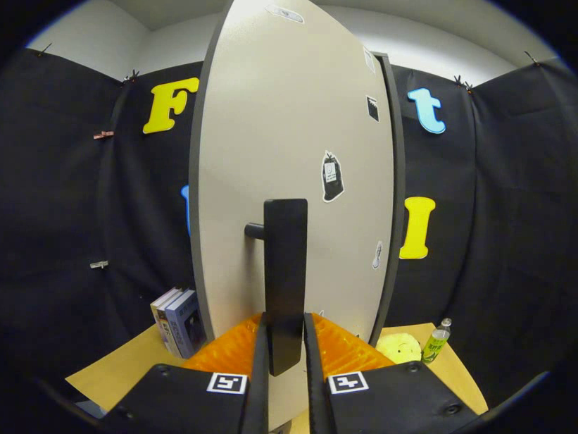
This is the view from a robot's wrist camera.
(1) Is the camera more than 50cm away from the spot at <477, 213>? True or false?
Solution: true
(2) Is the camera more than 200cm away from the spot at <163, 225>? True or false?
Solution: false
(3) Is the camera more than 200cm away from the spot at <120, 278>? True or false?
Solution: false
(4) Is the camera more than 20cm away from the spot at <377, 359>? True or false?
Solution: false
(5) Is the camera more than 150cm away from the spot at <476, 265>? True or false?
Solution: false
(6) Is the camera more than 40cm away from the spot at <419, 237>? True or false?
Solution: true
